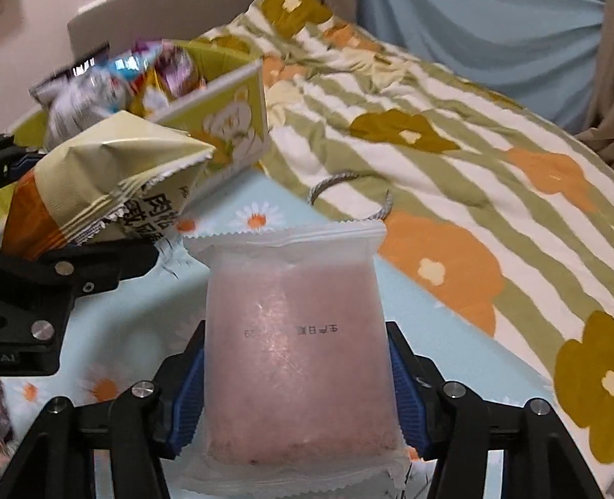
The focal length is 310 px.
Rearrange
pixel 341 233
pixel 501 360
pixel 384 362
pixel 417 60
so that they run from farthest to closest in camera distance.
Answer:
pixel 417 60 → pixel 501 360 → pixel 341 233 → pixel 384 362

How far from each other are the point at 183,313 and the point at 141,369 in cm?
6.0

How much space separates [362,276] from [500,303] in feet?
1.431

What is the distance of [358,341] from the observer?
90 mm

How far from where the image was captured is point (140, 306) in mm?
242

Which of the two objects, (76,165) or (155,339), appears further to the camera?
(155,339)

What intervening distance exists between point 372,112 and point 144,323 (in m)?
0.713

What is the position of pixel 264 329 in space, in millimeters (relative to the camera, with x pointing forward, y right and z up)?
(90, -13, -24)

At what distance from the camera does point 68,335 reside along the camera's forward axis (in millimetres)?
222

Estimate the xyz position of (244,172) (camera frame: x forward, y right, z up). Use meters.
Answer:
(0.342, -0.070, 0.088)

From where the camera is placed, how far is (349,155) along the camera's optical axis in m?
0.604

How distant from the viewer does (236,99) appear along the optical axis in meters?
0.262

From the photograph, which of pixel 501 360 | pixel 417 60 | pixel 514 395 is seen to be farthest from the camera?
pixel 417 60

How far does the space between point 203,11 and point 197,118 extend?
4.140 feet

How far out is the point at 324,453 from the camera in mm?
75

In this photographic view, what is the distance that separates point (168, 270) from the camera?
0.265 meters

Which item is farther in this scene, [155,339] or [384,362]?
[155,339]

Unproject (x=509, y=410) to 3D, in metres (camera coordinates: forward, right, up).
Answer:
(0.066, 0.058, -0.045)

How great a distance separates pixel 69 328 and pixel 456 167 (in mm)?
685

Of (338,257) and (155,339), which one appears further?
(155,339)

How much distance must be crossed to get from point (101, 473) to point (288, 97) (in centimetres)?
86.7

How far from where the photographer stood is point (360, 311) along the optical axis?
9.6 cm

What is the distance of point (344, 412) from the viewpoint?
0.263ft
